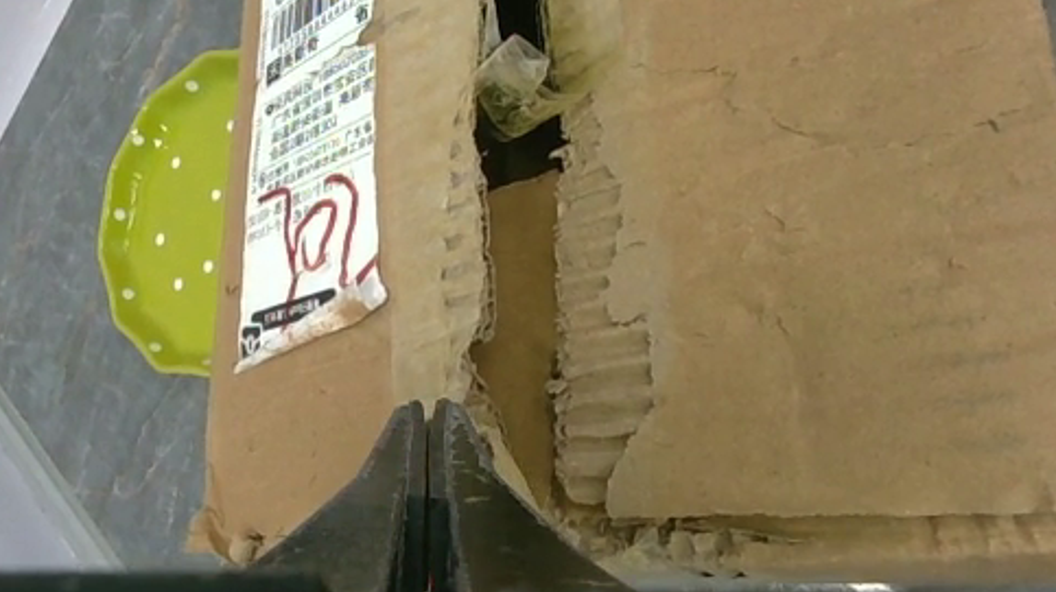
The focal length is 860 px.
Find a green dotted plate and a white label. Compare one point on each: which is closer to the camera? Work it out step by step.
Green dotted plate: at (167, 182), depth ~ 54.0 cm
White label: at (311, 280), depth ~ 19.8 cm
Compare the depths: 19.8 < 54.0
Answer: white label
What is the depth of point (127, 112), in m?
0.582
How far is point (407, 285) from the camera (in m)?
0.179
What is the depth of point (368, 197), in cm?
19.3
